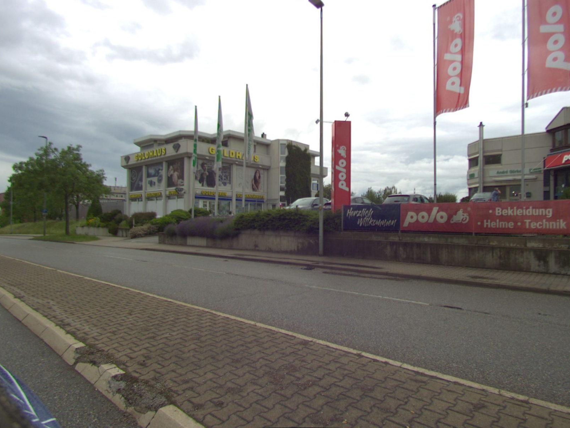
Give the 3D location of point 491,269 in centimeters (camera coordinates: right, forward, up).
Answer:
(616, 1034, -162)

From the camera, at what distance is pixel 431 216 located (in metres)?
12.0

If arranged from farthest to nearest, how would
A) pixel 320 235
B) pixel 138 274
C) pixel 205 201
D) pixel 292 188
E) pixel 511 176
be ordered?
pixel 292 188 → pixel 205 201 → pixel 511 176 → pixel 320 235 → pixel 138 274

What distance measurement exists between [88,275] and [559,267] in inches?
505

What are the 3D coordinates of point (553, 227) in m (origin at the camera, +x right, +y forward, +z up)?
(7.51, 9.60, -0.36)

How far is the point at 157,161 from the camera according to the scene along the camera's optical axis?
1800 inches

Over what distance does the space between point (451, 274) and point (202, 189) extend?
1450 inches

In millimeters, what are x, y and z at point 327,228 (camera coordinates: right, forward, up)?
(1795, 14809, -566)

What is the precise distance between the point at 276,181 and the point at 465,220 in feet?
130

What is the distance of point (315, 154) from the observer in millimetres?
58326

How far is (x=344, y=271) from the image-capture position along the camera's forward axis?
11.2 metres

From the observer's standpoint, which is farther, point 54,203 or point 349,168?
point 54,203

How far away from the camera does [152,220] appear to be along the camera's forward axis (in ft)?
124

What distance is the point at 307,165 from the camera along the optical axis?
5278 centimetres

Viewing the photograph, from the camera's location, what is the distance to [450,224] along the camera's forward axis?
454 inches

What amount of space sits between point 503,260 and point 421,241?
99.7 inches

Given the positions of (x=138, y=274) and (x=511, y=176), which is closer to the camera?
(x=138, y=274)

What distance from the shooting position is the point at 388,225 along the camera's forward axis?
13089 mm

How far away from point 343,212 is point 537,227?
6652mm

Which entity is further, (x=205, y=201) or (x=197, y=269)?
(x=205, y=201)

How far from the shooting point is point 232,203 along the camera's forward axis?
4642 cm

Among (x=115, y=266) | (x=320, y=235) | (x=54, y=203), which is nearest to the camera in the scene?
(x=115, y=266)

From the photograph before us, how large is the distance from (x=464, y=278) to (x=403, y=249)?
343 centimetres
